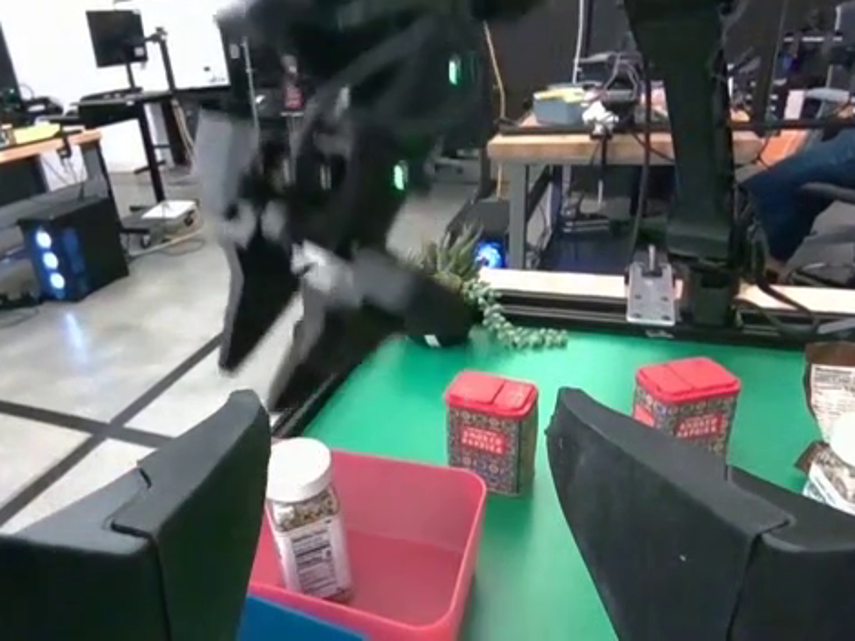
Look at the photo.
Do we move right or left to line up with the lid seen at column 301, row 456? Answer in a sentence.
In the photo, the lid seen at column 301, row 456 is found to the left of the gripper.
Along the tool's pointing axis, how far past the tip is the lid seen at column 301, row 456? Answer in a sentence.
Moving straight along its axis, the tool tip reaches the level of the lid seen at column 301, row 456 after 23.3cm.
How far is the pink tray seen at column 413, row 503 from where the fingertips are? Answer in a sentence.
Measured at the fingertips, my distance to the pink tray seen at column 413, row 503 is 35.0cm.
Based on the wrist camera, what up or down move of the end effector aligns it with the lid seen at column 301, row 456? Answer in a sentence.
The gripper's vertical error to the lid seen at column 301, row 456, expressed in its own frame, is 15.9cm down.
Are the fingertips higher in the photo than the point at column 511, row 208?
No.
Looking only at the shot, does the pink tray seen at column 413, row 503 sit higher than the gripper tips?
No.
